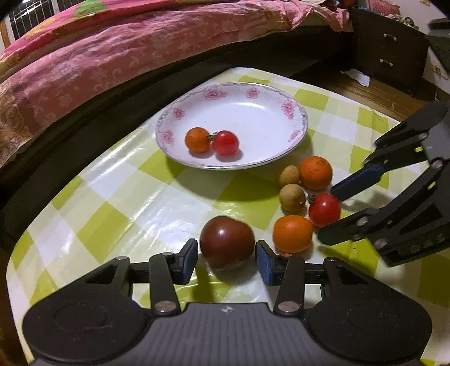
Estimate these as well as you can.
Prompt: How wide does the hand have to open to take the dark tomato at (227,241), in m? Reply in plain English.
Response: That'd be about 0.038 m.

Prompt: Report the depth value at the dark tomato at (227,241). Use m. Reply in plain English.
Response: Somewhere near 0.132 m.

